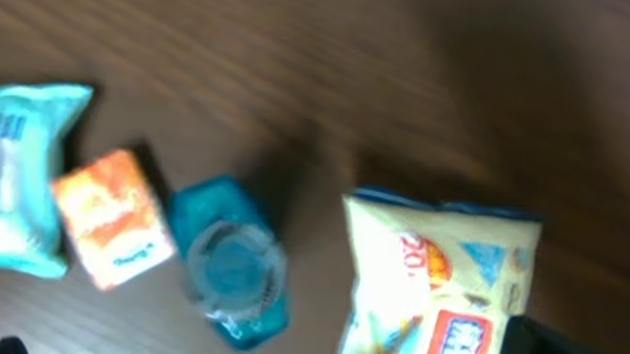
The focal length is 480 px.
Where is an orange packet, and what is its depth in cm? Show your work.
Position in the image: (106, 201)
Endpoints: (87, 167), (140, 273)
Span in pixels = √((140 − 87)² + (273 − 167)²) = 119 px
True span ≈ 7.1 cm
Distance = focal length × true span ÷ span in pixels = 480 × 7.1 ÷ 119 = 28.6 cm
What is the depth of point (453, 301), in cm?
26.0
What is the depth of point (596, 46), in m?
0.344
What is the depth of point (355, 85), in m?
0.333
